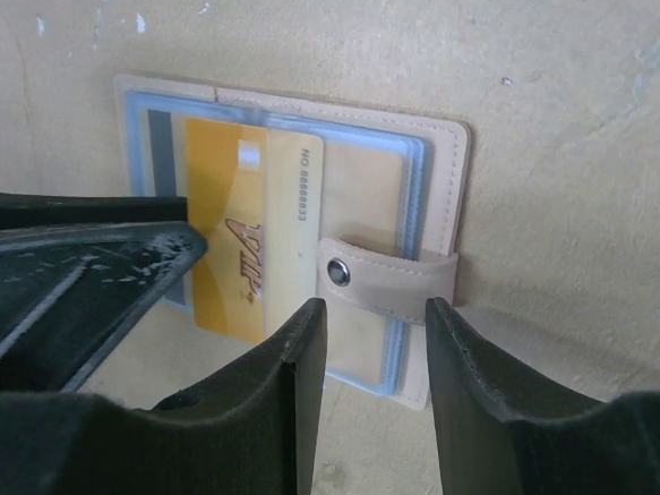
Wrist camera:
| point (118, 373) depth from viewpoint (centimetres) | 30.1 |
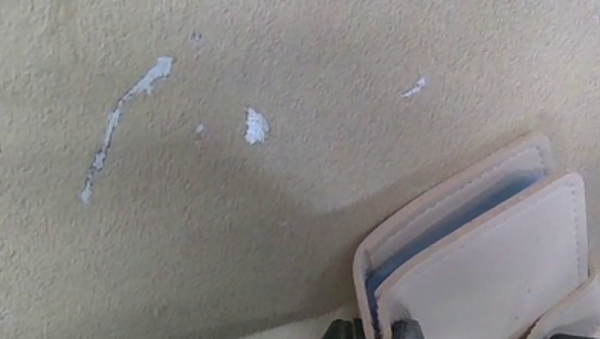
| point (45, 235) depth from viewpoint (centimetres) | 12.7 |
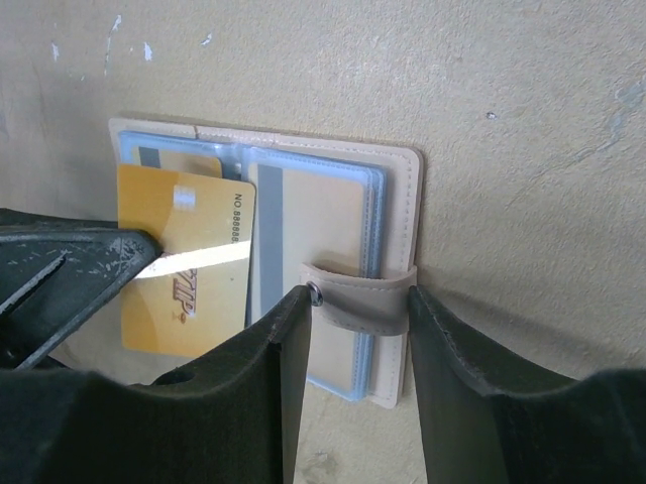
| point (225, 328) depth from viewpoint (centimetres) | 19.7 |
